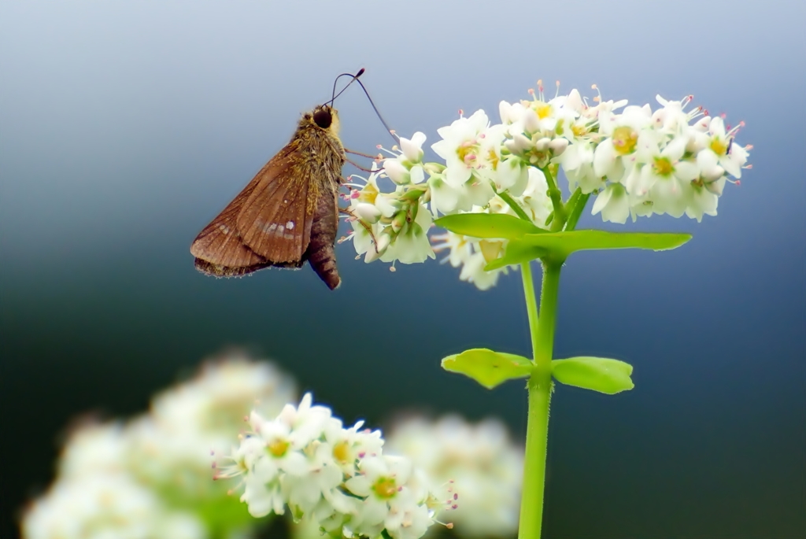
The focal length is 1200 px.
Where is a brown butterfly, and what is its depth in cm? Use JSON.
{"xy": [282, 208], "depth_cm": 11.9}
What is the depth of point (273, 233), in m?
0.117
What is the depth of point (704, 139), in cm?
8.6
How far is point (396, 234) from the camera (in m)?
0.093
